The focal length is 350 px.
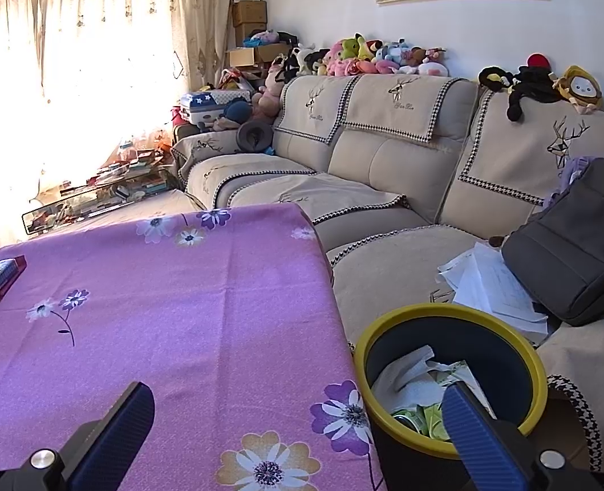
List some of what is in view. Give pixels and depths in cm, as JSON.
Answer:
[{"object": "smooth yellow-rimmed bin", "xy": [538, 372], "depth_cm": 31.8}]

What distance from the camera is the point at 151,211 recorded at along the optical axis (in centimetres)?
221.0

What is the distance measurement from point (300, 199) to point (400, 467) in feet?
3.593

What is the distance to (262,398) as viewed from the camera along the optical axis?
270mm

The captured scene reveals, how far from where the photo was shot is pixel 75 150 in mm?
2374

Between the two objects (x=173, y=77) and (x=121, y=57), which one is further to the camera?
(x=173, y=77)

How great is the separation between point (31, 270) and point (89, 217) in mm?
2111

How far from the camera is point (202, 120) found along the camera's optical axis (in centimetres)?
229.4

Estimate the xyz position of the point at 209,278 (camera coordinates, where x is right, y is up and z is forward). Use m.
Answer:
(-0.119, -0.041, 0.437)

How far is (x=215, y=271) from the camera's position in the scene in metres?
0.452

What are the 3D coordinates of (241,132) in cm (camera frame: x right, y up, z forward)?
(-39.1, 74.9, 220.7)

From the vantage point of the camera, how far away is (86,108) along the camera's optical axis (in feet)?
7.502

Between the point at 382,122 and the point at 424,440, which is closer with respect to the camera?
the point at 424,440

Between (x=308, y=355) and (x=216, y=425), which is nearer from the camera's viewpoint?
(x=216, y=425)

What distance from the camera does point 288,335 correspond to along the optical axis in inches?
13.41

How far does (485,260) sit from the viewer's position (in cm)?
74.1

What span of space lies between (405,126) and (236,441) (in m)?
1.417

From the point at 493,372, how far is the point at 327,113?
5.583ft
